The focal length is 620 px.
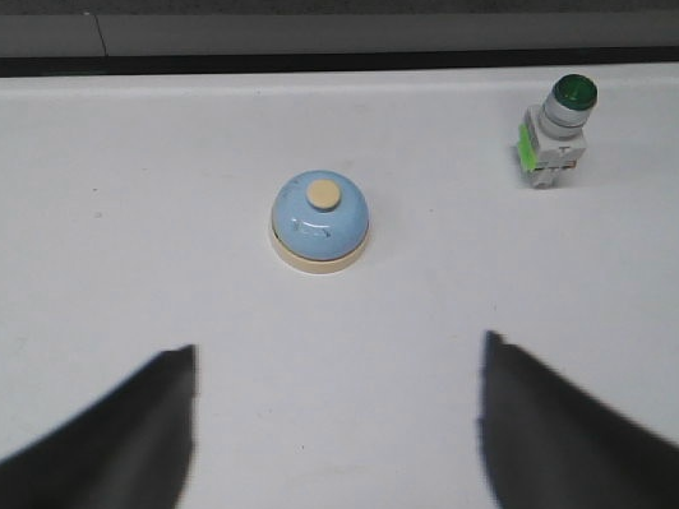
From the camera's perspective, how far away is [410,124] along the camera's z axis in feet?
1.464

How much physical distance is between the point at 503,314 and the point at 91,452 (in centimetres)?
32.7

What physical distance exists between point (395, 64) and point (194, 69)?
0.486 ft

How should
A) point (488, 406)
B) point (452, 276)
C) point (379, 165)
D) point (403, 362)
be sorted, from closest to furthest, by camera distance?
point (488, 406), point (403, 362), point (452, 276), point (379, 165)

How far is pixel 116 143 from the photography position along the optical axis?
0.413 meters

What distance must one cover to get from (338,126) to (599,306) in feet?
0.681

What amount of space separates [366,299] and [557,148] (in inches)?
5.88

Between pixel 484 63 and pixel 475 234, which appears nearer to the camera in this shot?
pixel 475 234

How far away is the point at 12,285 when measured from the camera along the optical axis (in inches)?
14.15

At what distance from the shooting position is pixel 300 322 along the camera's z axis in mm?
367

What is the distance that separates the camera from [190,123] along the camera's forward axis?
16.86 inches

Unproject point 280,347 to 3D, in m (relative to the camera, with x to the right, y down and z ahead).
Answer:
(-0.034, 0.053, 0.358)

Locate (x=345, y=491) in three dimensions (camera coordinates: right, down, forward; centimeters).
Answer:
(0.3, 12.1, 32.4)

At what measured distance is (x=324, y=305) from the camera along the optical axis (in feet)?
1.227

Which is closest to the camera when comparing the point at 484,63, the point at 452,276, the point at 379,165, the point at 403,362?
the point at 403,362

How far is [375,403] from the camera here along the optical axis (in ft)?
1.140

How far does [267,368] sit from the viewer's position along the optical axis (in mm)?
352

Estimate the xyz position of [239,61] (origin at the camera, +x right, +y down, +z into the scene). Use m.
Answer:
(-0.073, -0.141, 0.455)

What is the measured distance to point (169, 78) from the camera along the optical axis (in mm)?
445

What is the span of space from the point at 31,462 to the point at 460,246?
344 mm

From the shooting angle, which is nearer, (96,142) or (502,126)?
(96,142)

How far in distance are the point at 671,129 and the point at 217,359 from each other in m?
0.366
